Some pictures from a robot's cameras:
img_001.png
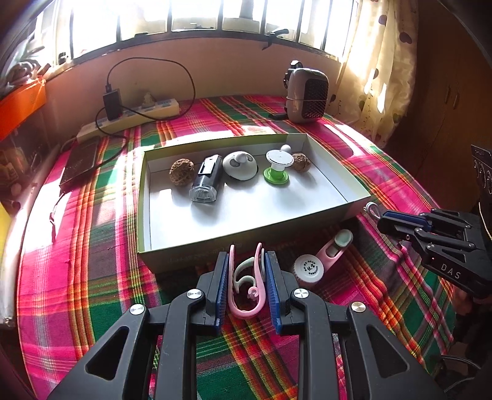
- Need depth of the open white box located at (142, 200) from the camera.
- 16.4 cm
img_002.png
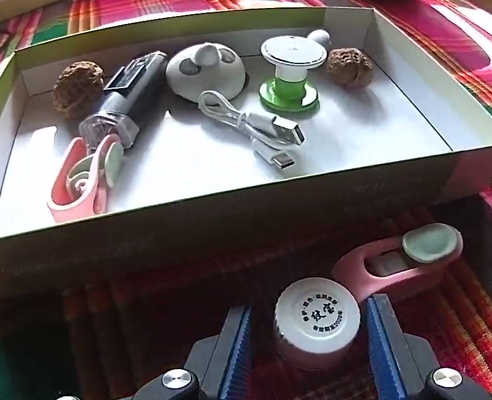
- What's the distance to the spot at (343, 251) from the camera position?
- 14.7 cm
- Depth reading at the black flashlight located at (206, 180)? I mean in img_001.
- 19.6 cm
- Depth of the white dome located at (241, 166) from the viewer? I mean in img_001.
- 22.5 cm
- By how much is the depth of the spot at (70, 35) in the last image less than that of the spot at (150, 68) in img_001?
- 15.3 cm
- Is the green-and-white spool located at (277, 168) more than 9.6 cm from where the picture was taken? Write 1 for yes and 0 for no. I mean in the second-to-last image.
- 1
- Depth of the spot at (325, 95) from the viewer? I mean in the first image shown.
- 36.5 cm
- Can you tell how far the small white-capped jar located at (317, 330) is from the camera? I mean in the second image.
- 10.7 cm
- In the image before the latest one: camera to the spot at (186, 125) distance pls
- 33.9 cm
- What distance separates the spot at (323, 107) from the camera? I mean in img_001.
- 38.7 cm
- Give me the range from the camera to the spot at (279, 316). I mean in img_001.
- 7.0 cm
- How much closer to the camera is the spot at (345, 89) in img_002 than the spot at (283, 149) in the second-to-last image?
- 3.5 cm
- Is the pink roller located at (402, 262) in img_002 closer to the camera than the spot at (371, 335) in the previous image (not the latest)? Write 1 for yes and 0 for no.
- 0
